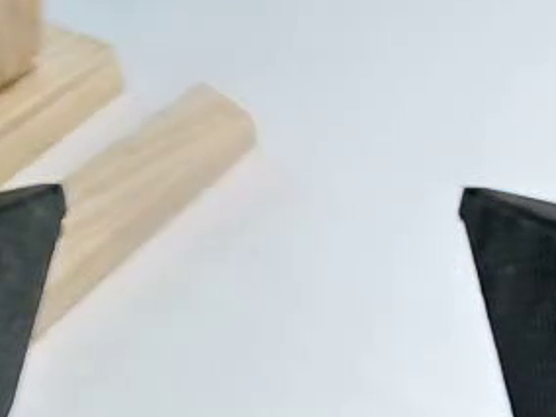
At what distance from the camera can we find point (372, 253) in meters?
0.202

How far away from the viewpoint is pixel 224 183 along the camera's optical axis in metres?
0.227

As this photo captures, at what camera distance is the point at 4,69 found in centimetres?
23.1

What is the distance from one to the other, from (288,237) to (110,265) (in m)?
0.061

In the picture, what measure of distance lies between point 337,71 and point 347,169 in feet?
0.222

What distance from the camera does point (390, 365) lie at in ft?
0.569

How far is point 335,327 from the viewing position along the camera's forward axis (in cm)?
18.3

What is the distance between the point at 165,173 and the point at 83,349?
0.071 meters

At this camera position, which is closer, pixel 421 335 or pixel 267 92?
pixel 421 335

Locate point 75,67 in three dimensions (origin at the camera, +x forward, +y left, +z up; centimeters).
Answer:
(25.4, 8.9, 6.2)

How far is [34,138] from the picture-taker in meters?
0.236

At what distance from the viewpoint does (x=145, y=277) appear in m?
0.196

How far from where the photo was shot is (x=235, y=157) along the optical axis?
23.5 cm

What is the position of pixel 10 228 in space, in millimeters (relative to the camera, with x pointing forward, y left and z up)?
(82, 38, -3)

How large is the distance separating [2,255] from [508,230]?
71 millimetres

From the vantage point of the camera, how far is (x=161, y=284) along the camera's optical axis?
7.63 inches

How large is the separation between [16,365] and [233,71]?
0.217m

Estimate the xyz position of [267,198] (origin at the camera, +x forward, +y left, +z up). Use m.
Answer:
(0.220, 0.004, 0.004)

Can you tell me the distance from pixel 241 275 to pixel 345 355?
0.141ft
